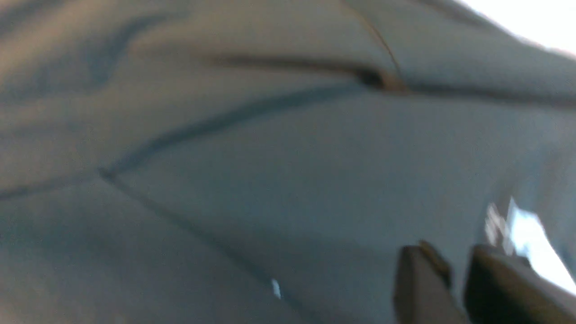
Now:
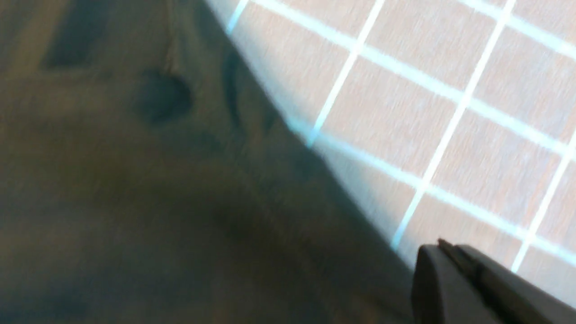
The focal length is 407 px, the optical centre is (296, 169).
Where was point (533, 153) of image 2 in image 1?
out of view
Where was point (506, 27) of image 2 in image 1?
out of view
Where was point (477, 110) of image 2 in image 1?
out of view
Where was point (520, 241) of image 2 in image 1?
out of view
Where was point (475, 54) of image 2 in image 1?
out of view
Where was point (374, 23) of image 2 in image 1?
out of view
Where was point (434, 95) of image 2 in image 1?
out of view
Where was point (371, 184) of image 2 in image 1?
out of view
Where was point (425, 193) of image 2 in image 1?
out of view
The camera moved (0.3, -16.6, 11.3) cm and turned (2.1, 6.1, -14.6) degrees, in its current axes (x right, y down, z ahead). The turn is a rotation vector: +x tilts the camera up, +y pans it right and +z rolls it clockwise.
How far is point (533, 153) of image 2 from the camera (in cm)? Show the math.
Same point in image 1: out of view, so can't triangulate
Depth ≈ 17.2 cm
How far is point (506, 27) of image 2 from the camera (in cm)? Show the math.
Same point in image 1: out of view, so can't triangulate
Depth ≈ 17.3 cm
